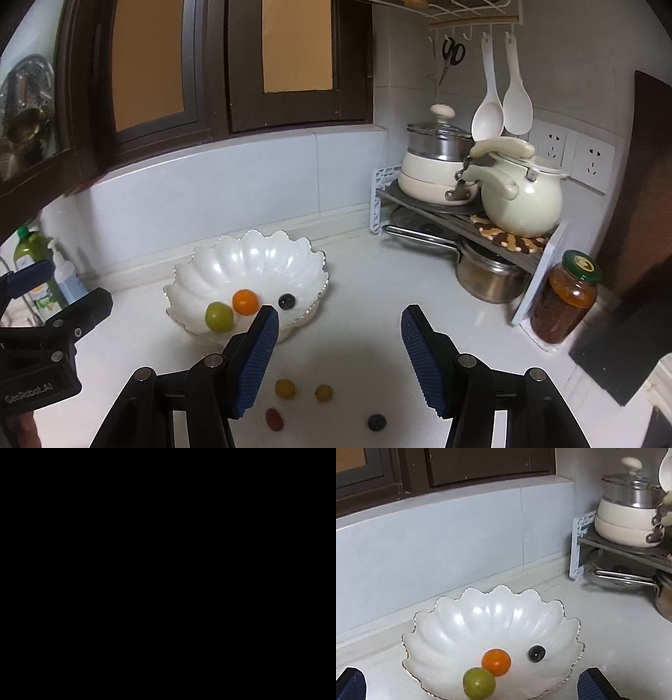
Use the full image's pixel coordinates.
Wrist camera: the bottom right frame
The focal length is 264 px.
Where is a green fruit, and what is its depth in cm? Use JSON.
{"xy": [478, 683], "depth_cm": 34.7}
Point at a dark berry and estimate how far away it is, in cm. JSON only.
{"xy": [536, 654], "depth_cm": 40.8}
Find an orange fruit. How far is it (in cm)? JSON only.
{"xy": [496, 662], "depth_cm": 38.8}
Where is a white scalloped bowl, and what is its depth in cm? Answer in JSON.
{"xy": [496, 612], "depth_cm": 50.9}
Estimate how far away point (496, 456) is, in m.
0.533
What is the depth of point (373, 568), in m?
0.437
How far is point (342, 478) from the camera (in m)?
0.463
